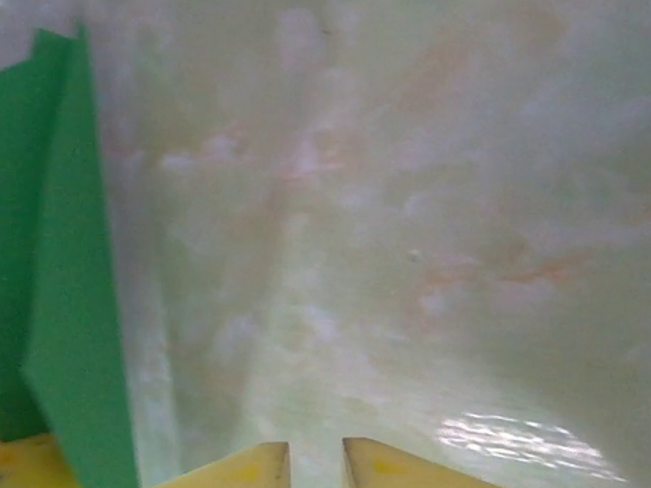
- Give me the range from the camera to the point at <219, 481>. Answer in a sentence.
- From the viewpoint of this photo, the point at <219, 481> is 75 millimetres away.
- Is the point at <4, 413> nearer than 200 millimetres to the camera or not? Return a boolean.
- True
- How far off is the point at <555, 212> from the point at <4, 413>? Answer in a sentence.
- Measured in 3D, the distance from the point at <4, 413> to the point at <555, 212> is 164 millimetres.
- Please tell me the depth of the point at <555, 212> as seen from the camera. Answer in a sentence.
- Looking through the camera, the point at <555, 212> is about 95 millimetres away.
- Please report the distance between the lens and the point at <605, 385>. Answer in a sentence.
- The point at <605, 385> sits 94 millimetres from the camera.
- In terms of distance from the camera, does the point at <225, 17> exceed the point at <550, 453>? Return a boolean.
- True
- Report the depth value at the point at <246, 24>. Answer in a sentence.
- Relative to the camera, the point at <246, 24> sits at a depth of 135 millimetres.
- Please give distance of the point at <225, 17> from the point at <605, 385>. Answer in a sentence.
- In the real scene, the point at <225, 17> and the point at <605, 385> are separated by 118 millimetres, point to point.
